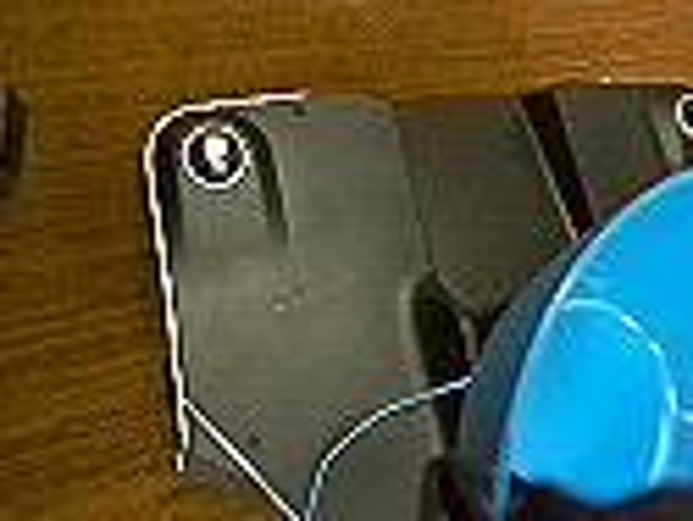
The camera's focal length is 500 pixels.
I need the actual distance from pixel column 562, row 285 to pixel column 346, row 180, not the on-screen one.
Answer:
approximately 14.0 inches
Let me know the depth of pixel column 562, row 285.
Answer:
approximately 4.6 inches
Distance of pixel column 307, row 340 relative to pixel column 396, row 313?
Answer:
approximately 3.1 inches
